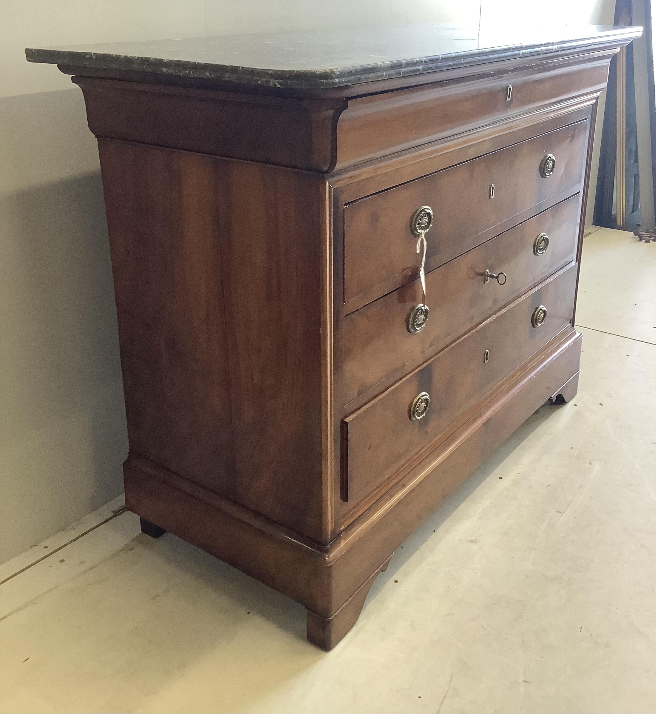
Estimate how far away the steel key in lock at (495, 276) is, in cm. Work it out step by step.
Edge pixels: (482, 274), (506, 277)
Real size: about 5.2 cm
Apparent size = sqrt((506 - 482)^2 + (277 - 274)^2) = 24 px
Focal length: about 720 px
Distance = focal length * real size / apparent size = 720 * 5.2 / 24 = 156.0 cm
